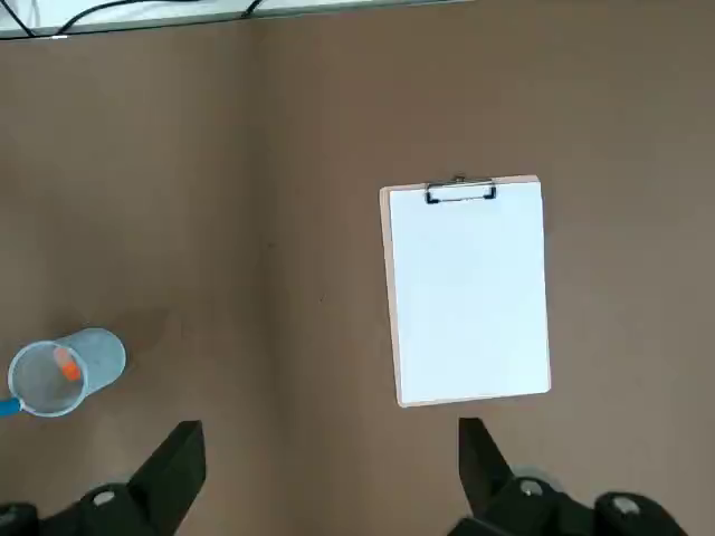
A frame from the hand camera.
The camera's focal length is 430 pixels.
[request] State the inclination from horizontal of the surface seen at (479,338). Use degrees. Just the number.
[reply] 1
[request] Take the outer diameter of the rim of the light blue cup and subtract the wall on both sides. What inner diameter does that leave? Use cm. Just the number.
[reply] 8
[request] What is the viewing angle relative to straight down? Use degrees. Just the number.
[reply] 3
